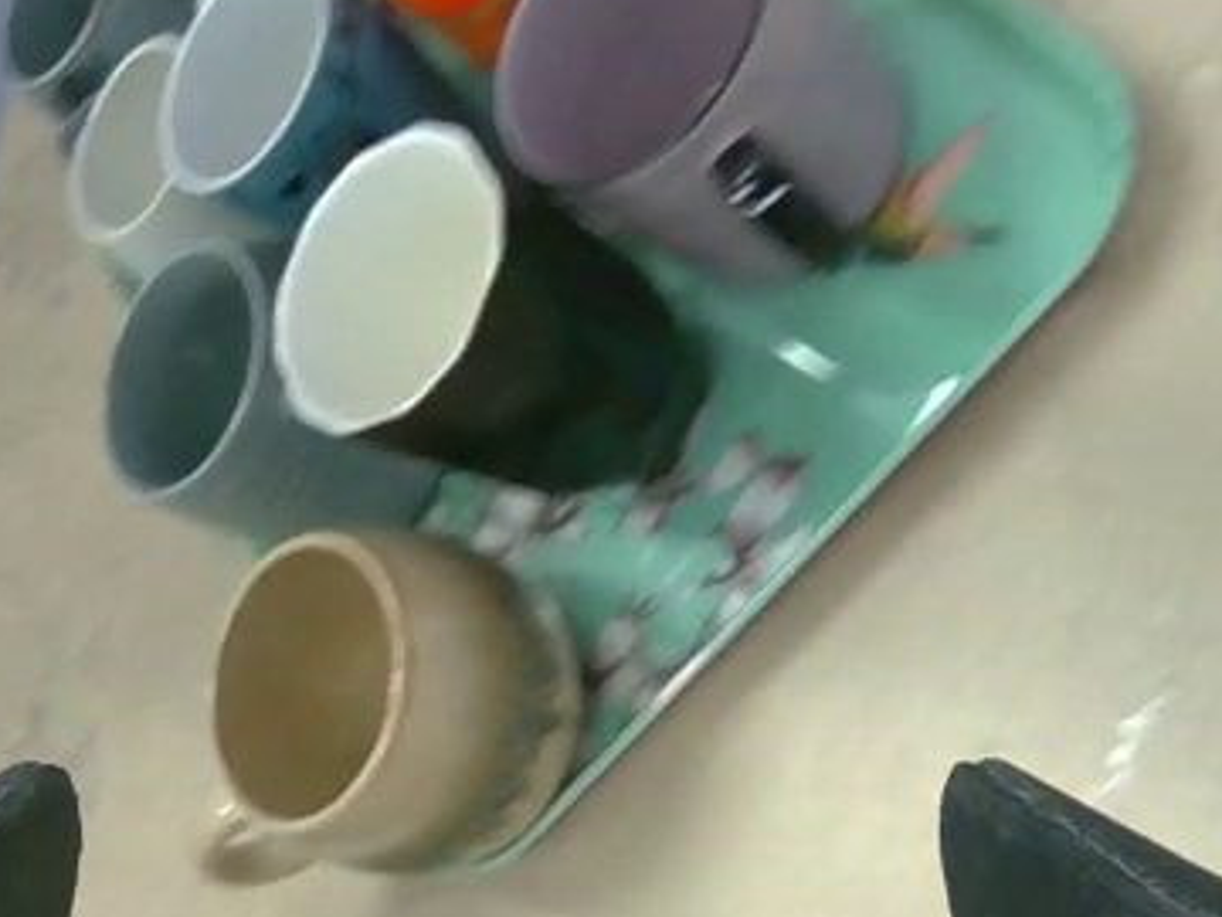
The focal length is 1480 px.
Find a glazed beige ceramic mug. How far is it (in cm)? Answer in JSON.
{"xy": [402, 697], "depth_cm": 38.9}
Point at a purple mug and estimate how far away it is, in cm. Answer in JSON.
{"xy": [700, 96], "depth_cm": 36.4}
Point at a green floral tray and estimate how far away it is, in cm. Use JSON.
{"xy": [860, 351], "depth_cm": 42.1}
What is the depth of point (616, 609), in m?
0.461
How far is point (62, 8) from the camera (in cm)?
61.6
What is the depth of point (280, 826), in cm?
40.9
